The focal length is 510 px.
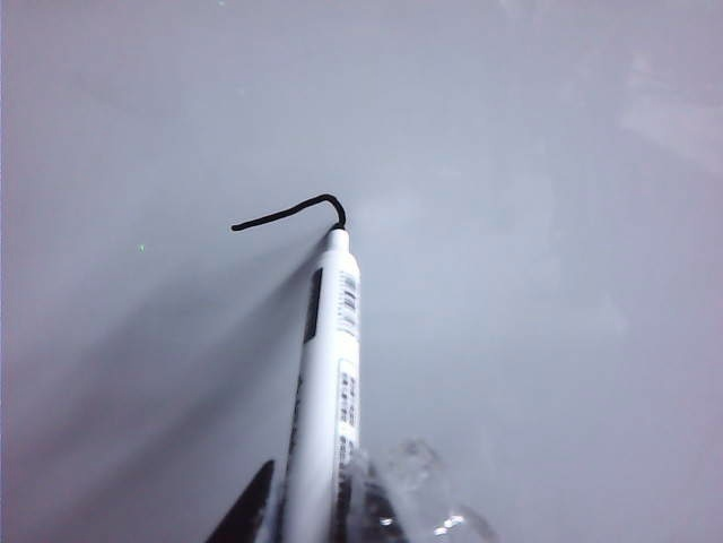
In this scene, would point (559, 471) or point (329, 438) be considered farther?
point (559, 471)

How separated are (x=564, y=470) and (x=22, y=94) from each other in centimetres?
24.8

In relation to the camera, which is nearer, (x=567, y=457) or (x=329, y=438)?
(x=329, y=438)

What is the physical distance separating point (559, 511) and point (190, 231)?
19.2cm

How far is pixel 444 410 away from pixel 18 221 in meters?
0.179

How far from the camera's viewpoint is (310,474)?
10.0 centimetres

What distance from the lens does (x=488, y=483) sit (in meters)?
0.220

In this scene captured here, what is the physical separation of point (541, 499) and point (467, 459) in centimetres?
3.7

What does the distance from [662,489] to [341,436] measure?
6.70 inches

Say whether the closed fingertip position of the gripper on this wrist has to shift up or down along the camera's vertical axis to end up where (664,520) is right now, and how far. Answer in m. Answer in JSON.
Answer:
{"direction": "down", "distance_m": 0.069}

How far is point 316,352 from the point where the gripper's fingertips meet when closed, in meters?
0.037

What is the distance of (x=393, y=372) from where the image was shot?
0.203 meters

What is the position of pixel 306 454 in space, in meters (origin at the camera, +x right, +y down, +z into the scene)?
(-0.012, 0.037, 0.105)

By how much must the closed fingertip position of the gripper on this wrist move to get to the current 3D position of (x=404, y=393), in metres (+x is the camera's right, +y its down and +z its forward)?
(0.024, 0.012, 0.111)

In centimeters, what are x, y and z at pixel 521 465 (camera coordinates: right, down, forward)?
(6.4, 8.1, 21.5)

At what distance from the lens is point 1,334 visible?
0.211 meters

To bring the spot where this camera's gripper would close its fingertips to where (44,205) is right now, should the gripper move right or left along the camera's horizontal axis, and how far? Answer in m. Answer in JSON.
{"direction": "left", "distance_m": 0.110}

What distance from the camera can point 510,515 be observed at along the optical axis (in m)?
0.223

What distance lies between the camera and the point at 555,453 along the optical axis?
0.210 meters

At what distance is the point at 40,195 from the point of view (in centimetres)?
18.8

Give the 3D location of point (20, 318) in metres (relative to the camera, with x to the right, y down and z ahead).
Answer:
(-0.140, 0.020, 0.208)

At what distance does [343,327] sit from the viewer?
138 millimetres

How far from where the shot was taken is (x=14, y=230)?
19.5 centimetres

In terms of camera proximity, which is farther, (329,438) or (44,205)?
(44,205)

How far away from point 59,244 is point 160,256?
0.040m
